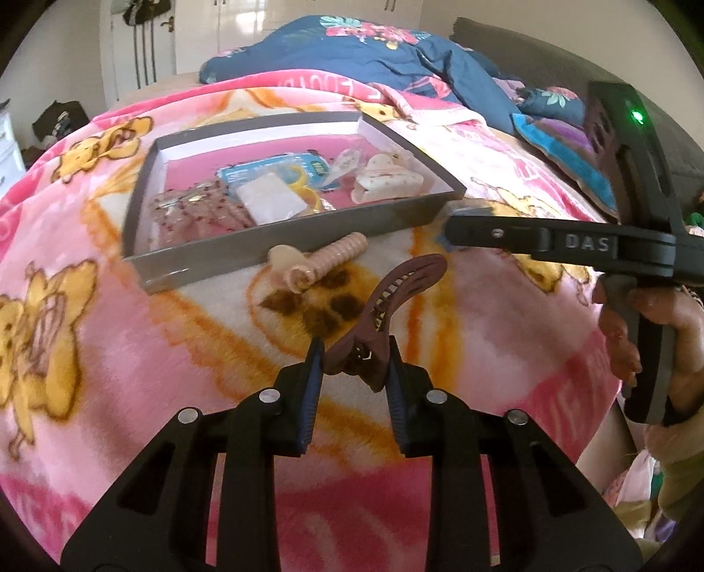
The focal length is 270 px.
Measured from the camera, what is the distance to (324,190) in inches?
10.13

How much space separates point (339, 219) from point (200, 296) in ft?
0.372

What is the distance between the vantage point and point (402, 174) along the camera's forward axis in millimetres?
255

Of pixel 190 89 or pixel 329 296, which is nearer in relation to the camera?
pixel 329 296

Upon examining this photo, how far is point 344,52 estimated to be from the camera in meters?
0.438

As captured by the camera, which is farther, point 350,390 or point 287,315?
point 287,315

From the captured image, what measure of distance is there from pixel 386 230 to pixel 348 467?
185 millimetres

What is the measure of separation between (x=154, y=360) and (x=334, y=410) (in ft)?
0.367

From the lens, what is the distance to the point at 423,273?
13.9 cm

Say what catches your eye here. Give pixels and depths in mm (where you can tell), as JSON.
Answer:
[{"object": "brown hair clip", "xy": [396, 290]}, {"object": "grey shallow box", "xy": [242, 254], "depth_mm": 175}, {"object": "pink ribbed clip", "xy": [323, 260], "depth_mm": 185}, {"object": "blue floral duvet", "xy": [374, 48], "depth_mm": 444}]

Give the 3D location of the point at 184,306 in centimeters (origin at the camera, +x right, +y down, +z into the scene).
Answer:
(-11.4, 1.7, 15.8)

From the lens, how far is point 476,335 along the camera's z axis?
0.564ft

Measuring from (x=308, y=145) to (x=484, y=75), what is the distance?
1.943ft

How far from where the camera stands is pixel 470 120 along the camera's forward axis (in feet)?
1.675

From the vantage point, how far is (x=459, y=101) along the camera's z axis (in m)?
0.577

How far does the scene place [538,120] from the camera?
1.749 ft

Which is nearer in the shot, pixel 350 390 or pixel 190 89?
pixel 350 390

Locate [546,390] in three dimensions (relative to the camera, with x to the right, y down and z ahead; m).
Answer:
(0.141, 0.080, 0.148)
